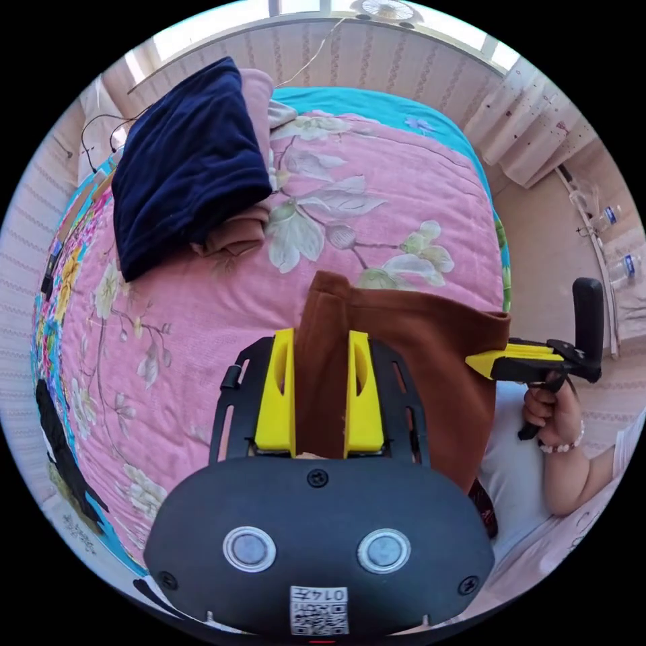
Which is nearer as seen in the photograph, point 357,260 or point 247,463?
point 247,463

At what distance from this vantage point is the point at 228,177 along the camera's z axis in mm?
129

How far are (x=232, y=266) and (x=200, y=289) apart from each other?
46 millimetres

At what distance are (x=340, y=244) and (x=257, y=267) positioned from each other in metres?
0.090

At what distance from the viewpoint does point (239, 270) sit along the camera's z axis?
0.608ft

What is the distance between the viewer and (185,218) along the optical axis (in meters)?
0.144

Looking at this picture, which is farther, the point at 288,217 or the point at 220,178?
the point at 288,217

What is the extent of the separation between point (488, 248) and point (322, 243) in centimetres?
22.9

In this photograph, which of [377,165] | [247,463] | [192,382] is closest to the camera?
[247,463]

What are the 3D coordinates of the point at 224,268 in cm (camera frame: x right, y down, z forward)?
(-11.2, -6.8, 18.6)

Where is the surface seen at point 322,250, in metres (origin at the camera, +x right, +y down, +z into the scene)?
(-0.003, -0.082, 0.187)

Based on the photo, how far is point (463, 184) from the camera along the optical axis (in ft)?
0.652

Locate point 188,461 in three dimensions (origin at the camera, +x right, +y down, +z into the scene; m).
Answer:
(-0.169, 0.162, 0.161)

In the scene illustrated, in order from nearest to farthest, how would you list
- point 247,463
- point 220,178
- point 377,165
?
1. point 247,463
2. point 220,178
3. point 377,165

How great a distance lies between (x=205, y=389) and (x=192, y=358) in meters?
0.037

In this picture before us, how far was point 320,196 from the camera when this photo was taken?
0.636ft

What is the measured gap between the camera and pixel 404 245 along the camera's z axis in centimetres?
18.7

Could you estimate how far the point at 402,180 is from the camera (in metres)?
0.199

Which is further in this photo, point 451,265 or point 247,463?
point 451,265

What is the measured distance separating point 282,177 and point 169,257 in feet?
0.595

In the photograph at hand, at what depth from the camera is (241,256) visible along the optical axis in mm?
187

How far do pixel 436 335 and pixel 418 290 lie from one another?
0.050 metres

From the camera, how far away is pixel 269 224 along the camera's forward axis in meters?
0.189
